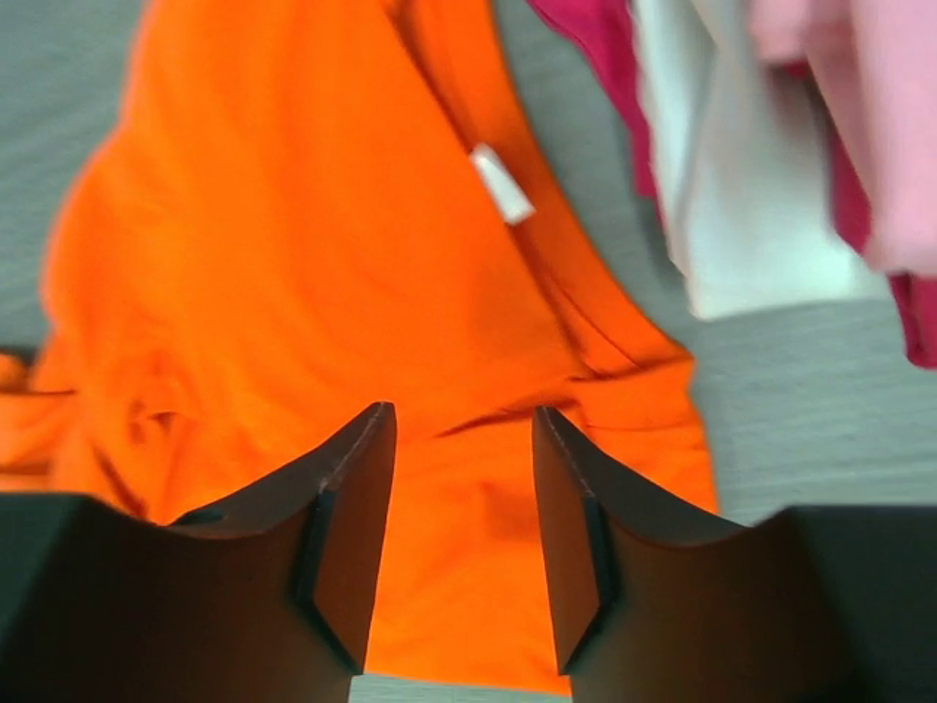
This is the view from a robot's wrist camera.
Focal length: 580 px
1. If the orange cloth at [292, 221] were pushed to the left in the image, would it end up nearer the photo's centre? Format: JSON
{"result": "no"}
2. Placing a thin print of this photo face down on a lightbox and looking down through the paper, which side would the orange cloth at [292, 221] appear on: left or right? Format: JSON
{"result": "right"}
